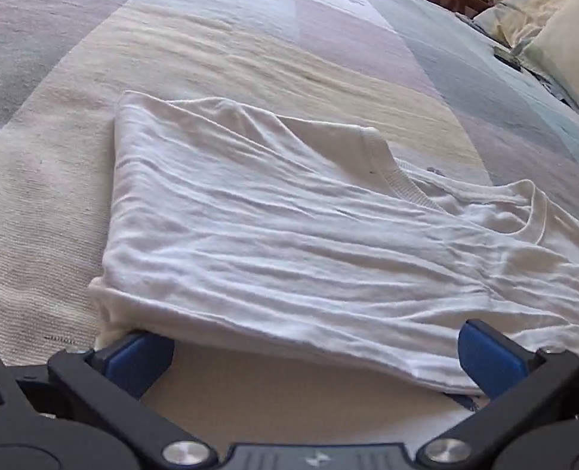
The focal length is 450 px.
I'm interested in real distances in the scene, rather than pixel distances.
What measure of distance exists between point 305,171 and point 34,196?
0.144m

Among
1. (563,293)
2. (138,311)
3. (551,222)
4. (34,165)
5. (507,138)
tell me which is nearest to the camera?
(138,311)

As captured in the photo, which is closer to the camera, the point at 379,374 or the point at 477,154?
the point at 379,374

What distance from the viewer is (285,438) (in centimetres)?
13.9

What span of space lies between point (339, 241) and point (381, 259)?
0.023m

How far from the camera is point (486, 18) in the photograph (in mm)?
1256

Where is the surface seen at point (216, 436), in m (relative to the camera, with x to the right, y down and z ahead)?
(-0.024, 0.064, 0.130)

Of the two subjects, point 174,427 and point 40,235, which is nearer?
point 174,427

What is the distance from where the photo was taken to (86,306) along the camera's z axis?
145mm

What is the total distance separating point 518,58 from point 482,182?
0.940 metres

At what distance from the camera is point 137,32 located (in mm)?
304

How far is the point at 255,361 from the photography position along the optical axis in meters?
0.154

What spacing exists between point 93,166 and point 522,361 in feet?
0.620

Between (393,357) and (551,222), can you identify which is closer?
(393,357)

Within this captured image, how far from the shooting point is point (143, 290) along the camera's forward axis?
0.137 metres

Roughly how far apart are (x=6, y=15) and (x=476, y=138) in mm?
432

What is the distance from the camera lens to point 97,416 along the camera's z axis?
0.072 m

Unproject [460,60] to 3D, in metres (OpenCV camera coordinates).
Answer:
(0.275, -0.283, 0.645)

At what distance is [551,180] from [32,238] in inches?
18.00

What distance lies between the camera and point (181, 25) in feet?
1.122

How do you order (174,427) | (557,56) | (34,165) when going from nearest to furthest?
1. (174,427)
2. (34,165)
3. (557,56)

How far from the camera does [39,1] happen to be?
294 mm

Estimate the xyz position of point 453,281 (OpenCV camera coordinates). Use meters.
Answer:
(0.086, 0.025, 0.224)
